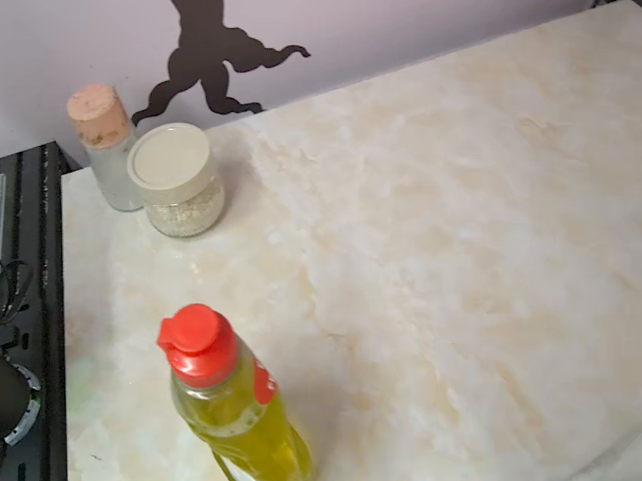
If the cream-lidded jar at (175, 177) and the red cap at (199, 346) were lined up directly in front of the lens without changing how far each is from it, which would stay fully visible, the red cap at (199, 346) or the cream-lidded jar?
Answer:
the red cap
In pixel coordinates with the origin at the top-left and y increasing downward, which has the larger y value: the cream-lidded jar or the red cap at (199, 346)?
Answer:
the red cap
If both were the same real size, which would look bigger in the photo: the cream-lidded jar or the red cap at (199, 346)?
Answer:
the red cap
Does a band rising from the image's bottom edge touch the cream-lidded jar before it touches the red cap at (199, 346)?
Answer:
no
